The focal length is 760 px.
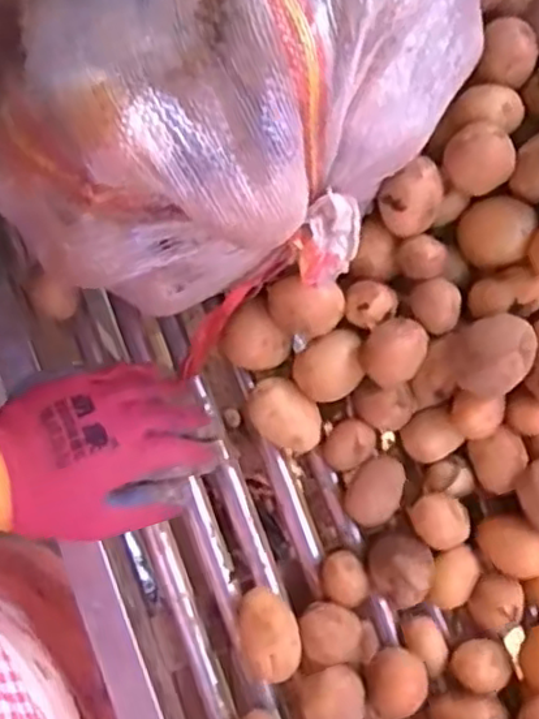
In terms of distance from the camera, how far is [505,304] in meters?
0.479

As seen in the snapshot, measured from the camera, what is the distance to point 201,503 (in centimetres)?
50.1

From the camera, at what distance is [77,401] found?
0.431 metres

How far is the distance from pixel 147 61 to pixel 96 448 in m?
0.200

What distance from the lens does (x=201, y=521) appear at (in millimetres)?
497

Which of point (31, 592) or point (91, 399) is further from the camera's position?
point (31, 592)

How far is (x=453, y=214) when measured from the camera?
0.499 meters

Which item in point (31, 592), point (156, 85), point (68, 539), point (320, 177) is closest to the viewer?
point (156, 85)

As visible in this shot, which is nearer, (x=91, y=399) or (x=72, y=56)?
(x=72, y=56)

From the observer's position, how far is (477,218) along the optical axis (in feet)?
1.608

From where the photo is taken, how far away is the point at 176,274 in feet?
1.362

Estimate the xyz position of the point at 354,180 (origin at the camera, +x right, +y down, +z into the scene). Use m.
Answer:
(0.043, -0.092, 0.400)

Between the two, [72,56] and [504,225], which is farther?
[504,225]

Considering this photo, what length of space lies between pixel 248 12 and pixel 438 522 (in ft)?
1.012

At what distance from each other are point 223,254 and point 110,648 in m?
0.237

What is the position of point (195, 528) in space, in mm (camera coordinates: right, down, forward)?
(-49, 112, 496)

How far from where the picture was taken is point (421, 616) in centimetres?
49.6

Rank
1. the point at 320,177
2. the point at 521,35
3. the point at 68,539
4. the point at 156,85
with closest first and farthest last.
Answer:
the point at 156,85 < the point at 320,177 < the point at 68,539 < the point at 521,35

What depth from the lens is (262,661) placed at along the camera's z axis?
46.1cm

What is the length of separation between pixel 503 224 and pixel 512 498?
0.176 metres

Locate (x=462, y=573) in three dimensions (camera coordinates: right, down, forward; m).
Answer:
(0.123, 0.138, 0.489)

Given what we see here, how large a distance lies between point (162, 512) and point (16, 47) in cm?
26.1

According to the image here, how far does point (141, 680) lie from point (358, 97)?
0.337m
